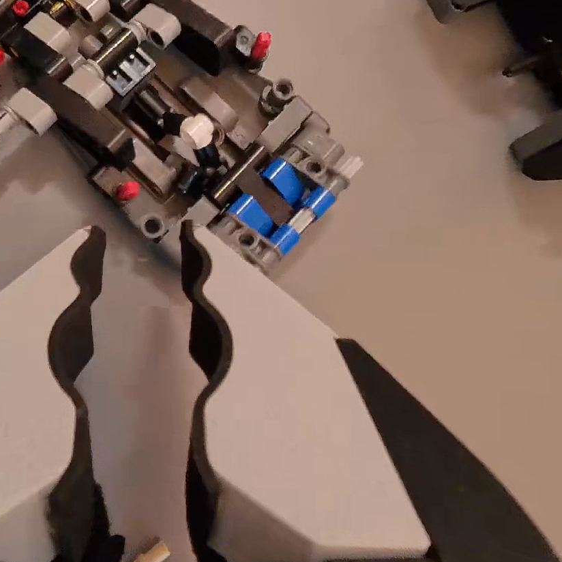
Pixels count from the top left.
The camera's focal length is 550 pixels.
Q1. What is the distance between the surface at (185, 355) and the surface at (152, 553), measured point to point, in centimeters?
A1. 6.1

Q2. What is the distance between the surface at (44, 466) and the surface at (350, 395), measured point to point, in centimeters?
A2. 4.6

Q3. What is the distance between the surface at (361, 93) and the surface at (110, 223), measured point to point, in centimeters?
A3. 10.5

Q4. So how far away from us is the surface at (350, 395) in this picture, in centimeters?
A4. 8.8

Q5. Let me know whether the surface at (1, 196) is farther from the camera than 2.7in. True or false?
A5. true

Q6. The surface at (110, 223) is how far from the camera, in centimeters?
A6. 17.8

